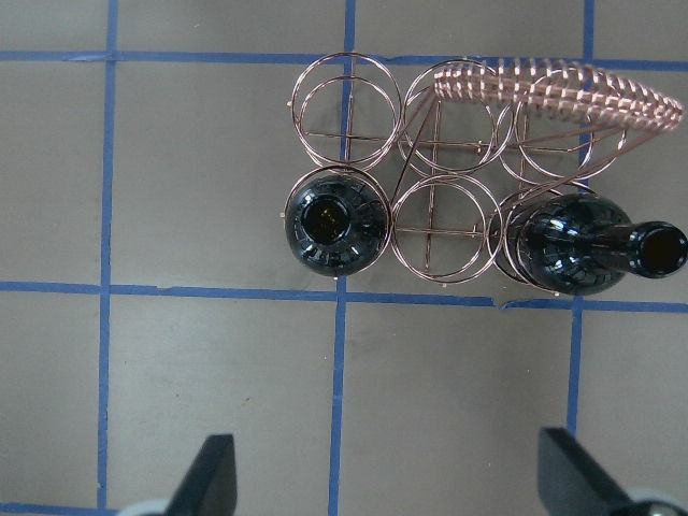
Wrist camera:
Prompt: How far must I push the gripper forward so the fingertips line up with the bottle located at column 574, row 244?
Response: Roughly 16.3cm.

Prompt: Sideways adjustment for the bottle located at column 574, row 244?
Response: Right: 13.4cm.

